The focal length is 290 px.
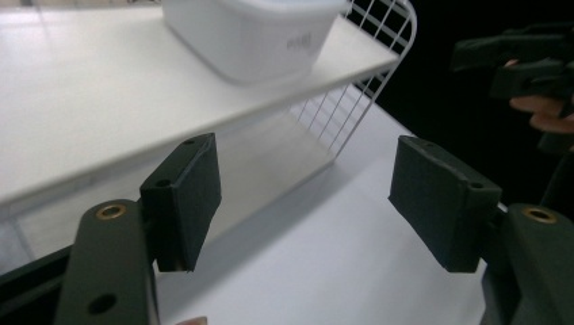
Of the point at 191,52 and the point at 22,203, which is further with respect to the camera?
the point at 191,52

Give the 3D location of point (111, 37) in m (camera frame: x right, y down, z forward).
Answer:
(-0.133, -0.096, 0.223)

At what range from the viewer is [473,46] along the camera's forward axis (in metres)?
0.261

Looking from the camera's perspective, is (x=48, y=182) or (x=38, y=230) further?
(x=38, y=230)

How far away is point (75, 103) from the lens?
6.79 inches

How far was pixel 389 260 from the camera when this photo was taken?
15.74 inches

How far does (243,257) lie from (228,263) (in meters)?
0.018

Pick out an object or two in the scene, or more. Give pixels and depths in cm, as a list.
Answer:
- container [251,34]: 19.5 cm

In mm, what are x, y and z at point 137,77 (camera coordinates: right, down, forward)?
(-102, -58, 201)

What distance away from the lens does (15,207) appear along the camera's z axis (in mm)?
133

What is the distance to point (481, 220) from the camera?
74 millimetres

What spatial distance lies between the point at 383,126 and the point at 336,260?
0.337 m

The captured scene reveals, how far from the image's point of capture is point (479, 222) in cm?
7.4

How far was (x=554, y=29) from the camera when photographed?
0.838ft

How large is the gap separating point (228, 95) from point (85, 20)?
130mm

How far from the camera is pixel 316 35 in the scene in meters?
0.237

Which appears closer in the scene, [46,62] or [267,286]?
[46,62]

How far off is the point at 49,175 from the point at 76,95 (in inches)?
2.40
